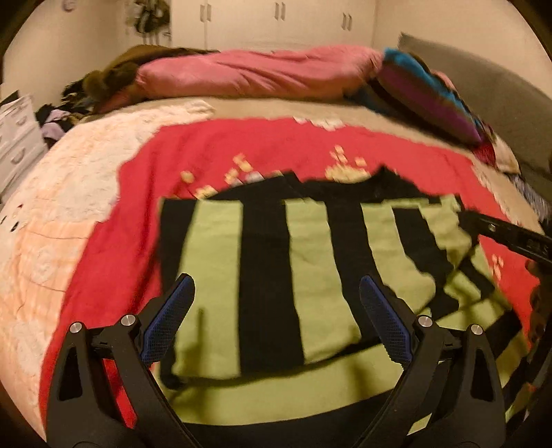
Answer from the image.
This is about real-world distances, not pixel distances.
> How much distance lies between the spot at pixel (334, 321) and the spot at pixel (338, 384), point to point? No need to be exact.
51 millimetres
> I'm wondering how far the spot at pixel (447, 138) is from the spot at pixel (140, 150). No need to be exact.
935 millimetres
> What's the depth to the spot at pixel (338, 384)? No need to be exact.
113 millimetres
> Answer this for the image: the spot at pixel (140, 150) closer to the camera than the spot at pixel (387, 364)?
No
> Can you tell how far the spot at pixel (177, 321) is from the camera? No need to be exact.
85 millimetres
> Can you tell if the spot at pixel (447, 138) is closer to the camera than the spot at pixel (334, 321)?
No
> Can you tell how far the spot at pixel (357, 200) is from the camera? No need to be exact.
247 millimetres
